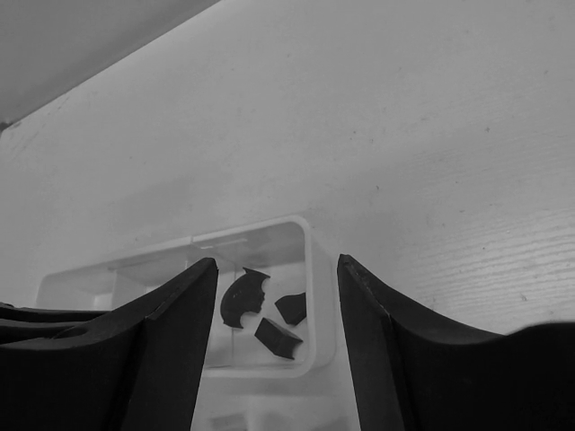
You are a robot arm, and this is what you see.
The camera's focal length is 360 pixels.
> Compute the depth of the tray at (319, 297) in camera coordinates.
The distance from the camera to the tray at (319, 297) is 22.2 cm.
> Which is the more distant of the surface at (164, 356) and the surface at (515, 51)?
Between the surface at (515, 51) and the surface at (164, 356), the one that lies farther from the camera is the surface at (515, 51).
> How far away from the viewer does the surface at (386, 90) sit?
The z-distance from the camera to the surface at (386, 90) is 30.7 cm.
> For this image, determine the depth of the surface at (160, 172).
The surface at (160, 172) sits 41.6 cm from the camera.
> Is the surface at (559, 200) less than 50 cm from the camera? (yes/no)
yes
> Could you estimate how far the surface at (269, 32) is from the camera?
The surface at (269, 32) lies at roughly 41.2 cm from the camera.
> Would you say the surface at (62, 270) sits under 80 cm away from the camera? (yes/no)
yes
